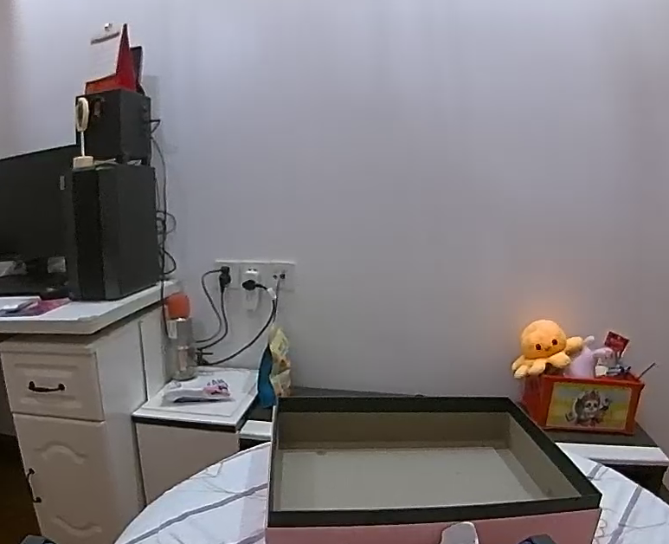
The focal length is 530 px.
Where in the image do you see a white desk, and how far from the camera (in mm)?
(20, 327), 1155 mm

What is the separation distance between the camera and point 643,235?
4.899ft

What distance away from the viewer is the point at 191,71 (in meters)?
1.588

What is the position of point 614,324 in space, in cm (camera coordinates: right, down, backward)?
(89.5, 12.4, -153.2)

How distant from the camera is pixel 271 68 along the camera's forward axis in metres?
1.564

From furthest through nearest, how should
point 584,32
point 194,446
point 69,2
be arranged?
point 69,2, point 584,32, point 194,446

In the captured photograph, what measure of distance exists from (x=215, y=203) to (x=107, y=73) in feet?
1.733

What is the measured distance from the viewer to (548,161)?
4.947 feet

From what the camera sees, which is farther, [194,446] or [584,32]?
[584,32]

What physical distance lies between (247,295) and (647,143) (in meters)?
1.376

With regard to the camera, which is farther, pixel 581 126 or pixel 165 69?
pixel 165 69

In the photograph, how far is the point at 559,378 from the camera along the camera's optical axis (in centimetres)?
135.3

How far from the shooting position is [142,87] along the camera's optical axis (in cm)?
161.1

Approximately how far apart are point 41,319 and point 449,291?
1138mm

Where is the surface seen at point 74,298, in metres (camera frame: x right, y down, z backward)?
(-0.712, 0.050, -1.352)

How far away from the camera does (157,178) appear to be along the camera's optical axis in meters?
1.637

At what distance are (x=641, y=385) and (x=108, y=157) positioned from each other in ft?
5.280

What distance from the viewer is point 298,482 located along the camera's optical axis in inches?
19.63
